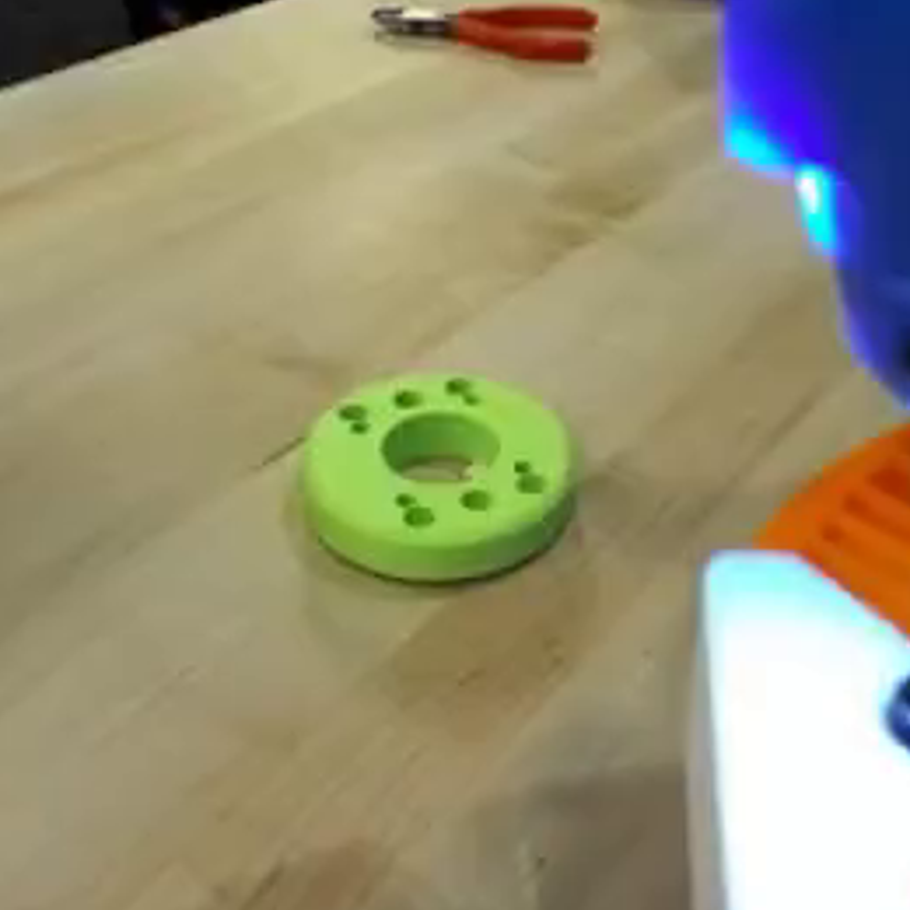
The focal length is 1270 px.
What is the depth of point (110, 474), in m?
0.425
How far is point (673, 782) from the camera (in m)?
0.344
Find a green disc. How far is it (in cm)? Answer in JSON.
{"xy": [439, 463], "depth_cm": 43.6}
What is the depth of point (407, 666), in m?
0.368
